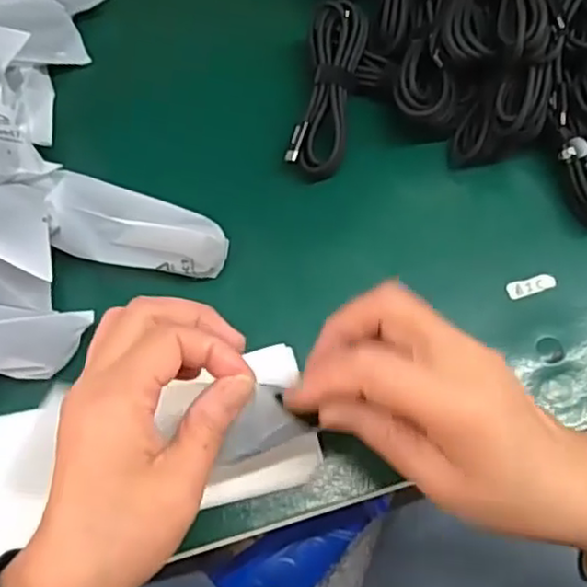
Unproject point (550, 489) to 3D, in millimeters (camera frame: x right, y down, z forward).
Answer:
(102, 78, 271)

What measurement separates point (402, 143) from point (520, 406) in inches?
8.68

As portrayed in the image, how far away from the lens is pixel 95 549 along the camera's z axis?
25.4 cm

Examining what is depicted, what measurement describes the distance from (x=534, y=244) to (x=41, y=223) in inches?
11.54

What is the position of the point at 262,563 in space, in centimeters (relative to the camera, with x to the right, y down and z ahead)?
(-2.5, 22.0, 56.3)

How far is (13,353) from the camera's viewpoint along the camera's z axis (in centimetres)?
36.9

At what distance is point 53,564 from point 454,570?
0.287 meters

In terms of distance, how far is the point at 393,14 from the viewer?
0.426 meters

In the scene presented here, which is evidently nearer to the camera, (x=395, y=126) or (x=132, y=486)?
(x=132, y=486)

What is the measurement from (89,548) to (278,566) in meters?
0.337

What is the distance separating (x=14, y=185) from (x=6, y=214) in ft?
0.064

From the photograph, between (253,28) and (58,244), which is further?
(253,28)

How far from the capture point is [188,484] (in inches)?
10.64

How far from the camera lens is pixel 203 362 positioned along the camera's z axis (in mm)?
294

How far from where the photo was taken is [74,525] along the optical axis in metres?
0.259

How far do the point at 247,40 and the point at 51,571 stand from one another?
39.9 cm

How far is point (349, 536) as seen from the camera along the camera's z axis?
56.3 centimetres

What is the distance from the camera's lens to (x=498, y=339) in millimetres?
400

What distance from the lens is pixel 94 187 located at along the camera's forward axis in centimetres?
39.9

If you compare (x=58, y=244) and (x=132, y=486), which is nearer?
(x=132, y=486)

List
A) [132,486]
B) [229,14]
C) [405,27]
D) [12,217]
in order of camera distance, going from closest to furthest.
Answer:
[132,486]
[12,217]
[405,27]
[229,14]

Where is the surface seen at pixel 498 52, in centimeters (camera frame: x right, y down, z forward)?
(12.0, -14.1, 39.2)

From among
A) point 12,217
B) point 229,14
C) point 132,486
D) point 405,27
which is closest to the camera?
point 132,486
